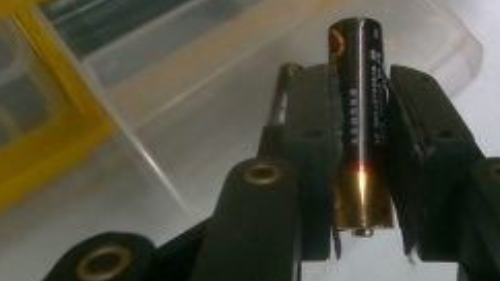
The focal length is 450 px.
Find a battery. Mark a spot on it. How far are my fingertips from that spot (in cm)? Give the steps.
Where the fingertips would meet: pixel (354, 106), depth ≈ 11.4 cm
Battery: pixel (354, 129), depth ≈ 8.9 cm
Ahead = object depth - fingertip depth = 8.9 - 11.4 = -2.5 cm
Right of the fingertips ≈ -0.2 cm
Down from the fingertips ≈ 0.3 cm
Distance = sqrt(ahead^2 + right^2 + down^2) = sqrt((-2.5)^2 + (-0.2)^2 + 0.3^2) = 2.5 cm
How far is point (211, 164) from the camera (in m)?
0.225
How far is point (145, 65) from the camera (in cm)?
16.8
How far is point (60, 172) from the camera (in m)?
0.205
